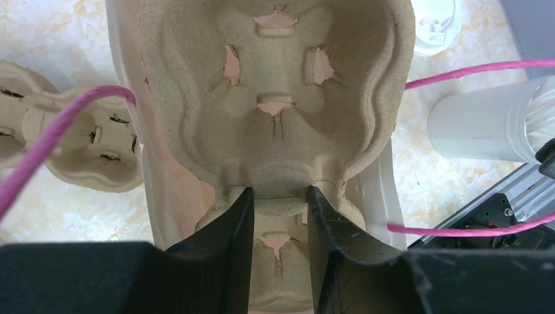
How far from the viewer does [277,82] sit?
0.148 meters

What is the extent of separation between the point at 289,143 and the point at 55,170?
0.274m

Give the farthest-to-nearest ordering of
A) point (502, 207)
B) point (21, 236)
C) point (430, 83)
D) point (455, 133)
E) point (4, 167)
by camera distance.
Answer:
point (502, 207) > point (430, 83) > point (455, 133) > point (21, 236) > point (4, 167)

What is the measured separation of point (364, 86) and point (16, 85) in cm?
35.2

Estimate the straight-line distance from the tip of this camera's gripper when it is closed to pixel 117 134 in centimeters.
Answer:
27.1

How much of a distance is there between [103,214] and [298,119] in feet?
1.103

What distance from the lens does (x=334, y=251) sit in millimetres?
68

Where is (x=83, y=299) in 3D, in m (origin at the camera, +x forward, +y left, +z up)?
(0.030, 0.021, -0.015)

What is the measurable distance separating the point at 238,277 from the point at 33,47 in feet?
1.370

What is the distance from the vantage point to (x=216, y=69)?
13.1 centimetres

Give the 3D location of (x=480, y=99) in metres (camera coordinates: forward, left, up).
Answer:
(0.387, -0.273, 0.079)

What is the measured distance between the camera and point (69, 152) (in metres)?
0.302

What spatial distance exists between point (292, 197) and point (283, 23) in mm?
85

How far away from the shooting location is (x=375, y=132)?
5.21 inches

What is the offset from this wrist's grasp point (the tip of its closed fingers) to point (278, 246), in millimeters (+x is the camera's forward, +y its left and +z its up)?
(13, 2, -32)

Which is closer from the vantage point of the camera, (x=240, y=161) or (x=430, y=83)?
(x=240, y=161)

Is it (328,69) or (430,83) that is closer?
(328,69)

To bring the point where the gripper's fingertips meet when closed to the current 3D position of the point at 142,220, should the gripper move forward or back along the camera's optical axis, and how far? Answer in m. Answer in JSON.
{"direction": "forward", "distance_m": 0.227}

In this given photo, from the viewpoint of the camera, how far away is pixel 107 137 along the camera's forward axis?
33.1cm

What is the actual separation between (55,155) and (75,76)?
0.116 metres

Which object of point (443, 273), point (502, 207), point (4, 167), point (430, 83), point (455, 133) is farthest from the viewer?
point (502, 207)

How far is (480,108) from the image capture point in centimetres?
37.7

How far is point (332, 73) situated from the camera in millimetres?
150

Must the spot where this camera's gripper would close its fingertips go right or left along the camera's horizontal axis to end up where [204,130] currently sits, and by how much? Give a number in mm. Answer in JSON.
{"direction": "left", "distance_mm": 37}

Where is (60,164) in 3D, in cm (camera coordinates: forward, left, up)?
(29.0, 23.0, -0.8)

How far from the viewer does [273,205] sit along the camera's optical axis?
5.68 inches
